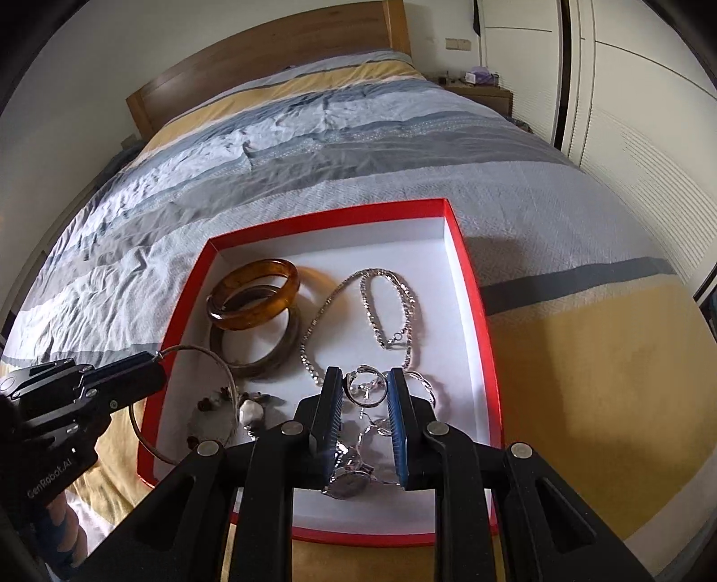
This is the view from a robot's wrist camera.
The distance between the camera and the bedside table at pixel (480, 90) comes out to 104.9 centimetres.
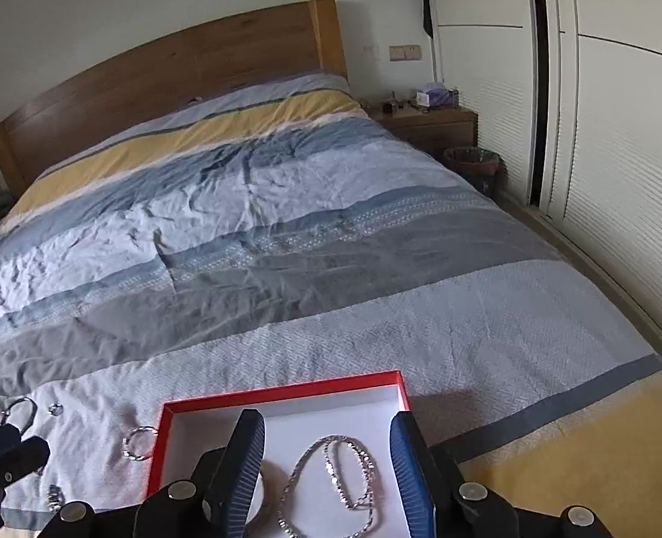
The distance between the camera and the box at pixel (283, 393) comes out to 28.3 centimetres.
